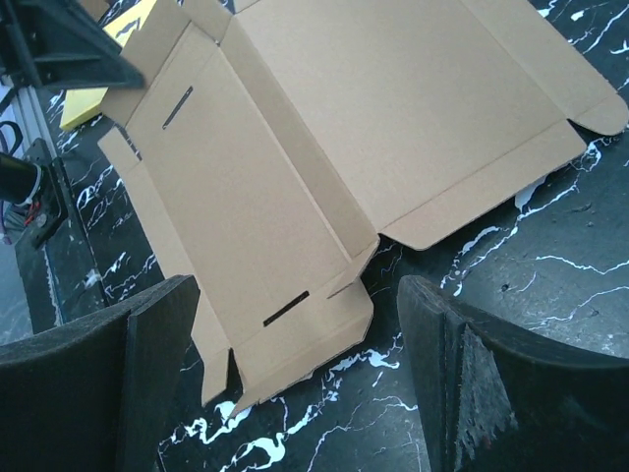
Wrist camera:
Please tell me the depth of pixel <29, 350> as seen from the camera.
7.4 cm
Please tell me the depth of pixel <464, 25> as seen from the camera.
25.8 cm
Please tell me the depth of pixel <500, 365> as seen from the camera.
7.3 cm
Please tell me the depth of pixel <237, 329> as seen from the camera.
30.5 cm
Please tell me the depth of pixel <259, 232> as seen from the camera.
29.2 cm
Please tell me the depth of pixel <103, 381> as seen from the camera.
8.5 cm
